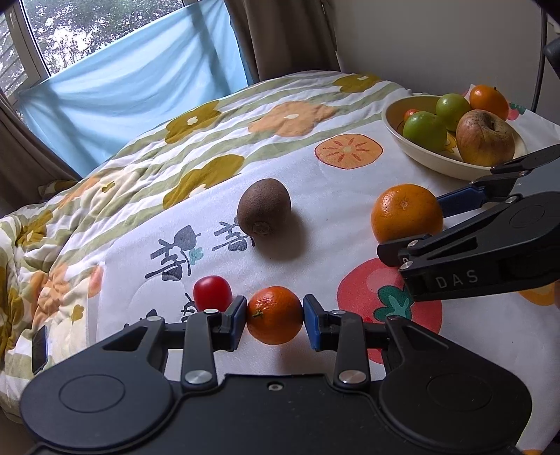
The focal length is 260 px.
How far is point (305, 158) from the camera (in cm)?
30.9
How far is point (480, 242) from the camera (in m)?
0.079
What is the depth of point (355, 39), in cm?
98.9
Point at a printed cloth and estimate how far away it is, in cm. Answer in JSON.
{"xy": [332, 217], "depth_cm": 23.6}
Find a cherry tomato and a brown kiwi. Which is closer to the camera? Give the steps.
Cherry tomato: at (212, 292), depth ≈ 18.4 cm
Brown kiwi: at (264, 207), depth ≈ 22.2 cm
Depths: 18.4 < 22.2
Closer: cherry tomato
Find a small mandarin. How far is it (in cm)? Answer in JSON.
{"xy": [274, 315], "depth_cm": 13.9}
